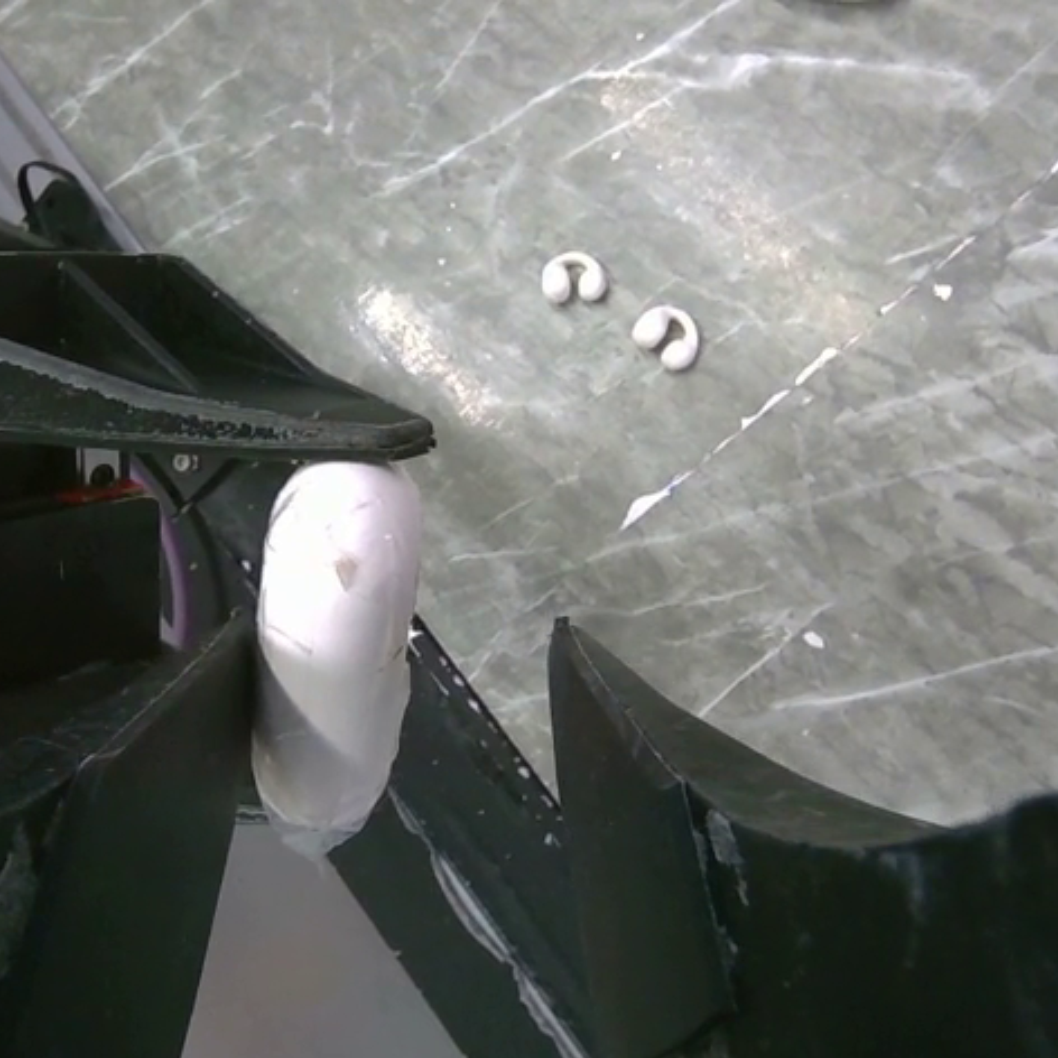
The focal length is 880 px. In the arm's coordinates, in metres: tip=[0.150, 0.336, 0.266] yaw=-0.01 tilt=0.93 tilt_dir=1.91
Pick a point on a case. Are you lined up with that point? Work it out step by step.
Case: at (339, 608)
Going straight down, the gripper lands at: (397, 642)
Error right in the picture ≈ 0.002 m
Error up in the picture ≈ 0.008 m
Picture right, in the arm's axes = (cos(yaw), sin(yaw)) = (cos(-0.01), sin(-0.01)) = (1.000, -0.010)
Picture up, in the arm's axes = (-sin(yaw), cos(yaw)) = (0.010, 1.000)
Move = error right × picture right + error up × picture up = 0.002 × (1.000, -0.010) + 0.008 × (0.010, 1.000) = (0.002, 0.008) m
Goal = tip + move = (0.150, 0.336) + (0.002, 0.008) = (0.152, 0.344) m
Length of the move = √(0.002² + 0.008²) = 0.008 m
Lined up (within 0.02 m)? 0.008 < 0.02, so yes
